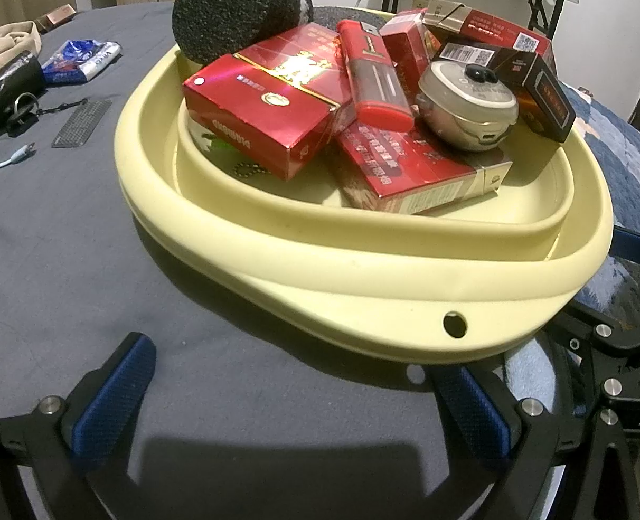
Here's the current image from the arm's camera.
- the round metal tin located at (469, 109) depth (from camera): 4.2 inches
- the pale yellow basin located at (347, 267) distance from viewpoint: 3.0 inches
- camera-to-point (146, 105) distance: 4.3 inches
